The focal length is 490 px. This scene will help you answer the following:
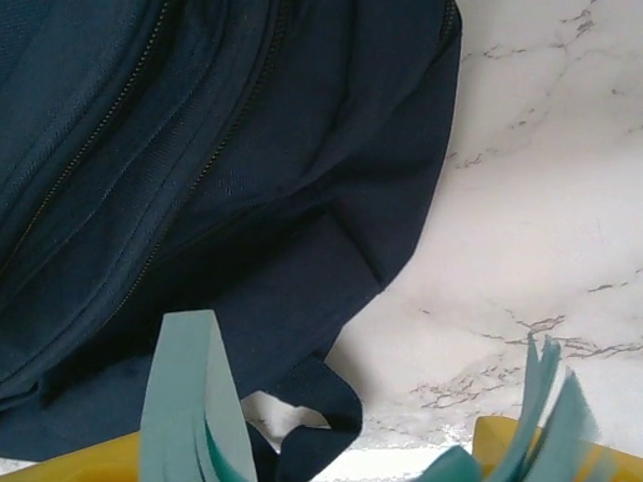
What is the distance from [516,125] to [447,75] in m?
0.034

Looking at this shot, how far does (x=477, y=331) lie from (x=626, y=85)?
11.2 cm

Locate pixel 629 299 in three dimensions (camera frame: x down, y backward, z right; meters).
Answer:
(0.023, -0.181, 0.120)

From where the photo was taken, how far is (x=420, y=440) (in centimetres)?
21.9

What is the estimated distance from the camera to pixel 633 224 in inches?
7.01

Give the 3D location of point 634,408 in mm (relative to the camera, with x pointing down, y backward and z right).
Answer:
(67, -184, 125)

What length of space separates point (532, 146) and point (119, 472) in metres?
0.177

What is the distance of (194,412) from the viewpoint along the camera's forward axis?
75 millimetres

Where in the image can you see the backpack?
(202,132)

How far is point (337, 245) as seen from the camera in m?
0.201

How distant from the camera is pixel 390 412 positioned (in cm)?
22.3

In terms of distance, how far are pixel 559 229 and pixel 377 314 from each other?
85mm

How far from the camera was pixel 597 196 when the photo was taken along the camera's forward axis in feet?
0.596

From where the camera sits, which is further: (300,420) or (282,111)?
(300,420)

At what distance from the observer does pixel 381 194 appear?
200 mm

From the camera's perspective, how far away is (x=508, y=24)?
0.614 ft
